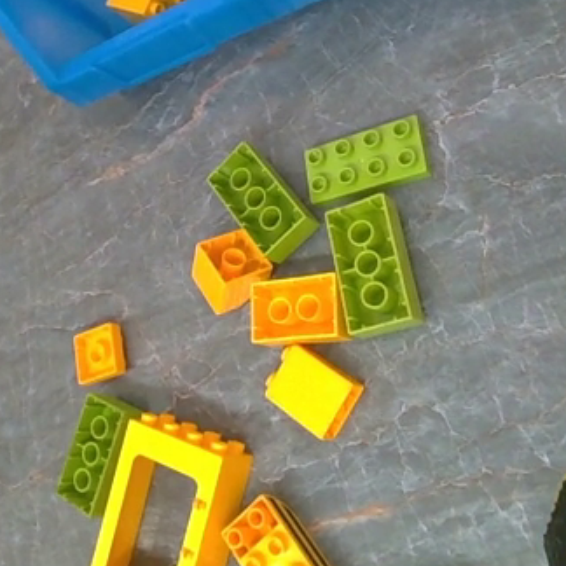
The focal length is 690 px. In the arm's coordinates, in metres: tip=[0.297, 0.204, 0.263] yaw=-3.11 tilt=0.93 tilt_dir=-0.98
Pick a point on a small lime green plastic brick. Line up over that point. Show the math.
Small lime green plastic brick: pixel (385, 154)
Going straight down, the gripper lands at: (550, 466)
Error right in the picture ≈ -0.056 m
Error up in the picture ≈ 0.153 m
Picture right, in the arm's axes = (cos(yaw), sin(yaw)) = (cos(-3.11), sin(-3.11)) = (-1.000, -0.032)
Picture up, in the arm's axes = (-sin(yaw), cos(yaw)) = (0.032, -1.000)
Move = error right × picture right + error up × picture up = -0.056 × (-1.000, -0.032) + 0.153 × (0.032, -1.000) = (0.061, -0.151) m
New position = tip + move = (0.297, 0.204) + (0.061, -0.151) = (0.358, 0.053) m
Distance to move = √(0.061² + (-0.151)²) = 0.163 m
Lined up already (within 0.02 m)? 0.163 ≥ 0.02, so no
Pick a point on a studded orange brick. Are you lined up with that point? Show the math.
Studded orange brick: pixel (98, 346)
Going straight down, the gripper lands at: (550, 466)
Error right in the picture ≈ -0.247 m
Error up in the picture ≈ 0.070 m
Picture right, in the arm's axes = (cos(yaw), sin(yaw)) = (cos(-3.11), sin(-3.11)) = (-1.000, -0.032)
Picture up, in the arm's axes = (-sin(yaw), cos(yaw)) = (0.032, -1.000)
Move = error right × picture right + error up × picture up = -0.247 × (-1.000, -0.032) + 0.070 × (0.032, -1.000) = (0.249, -0.062) m
New position = tip + move = (0.297, 0.204) + (0.249, -0.062) = (0.546, 0.142) m
Distance to move = √(0.249² + (-0.062)²) = 0.257 m
Lined up (within 0.02 m)? 0.257 ≥ 0.02, so no
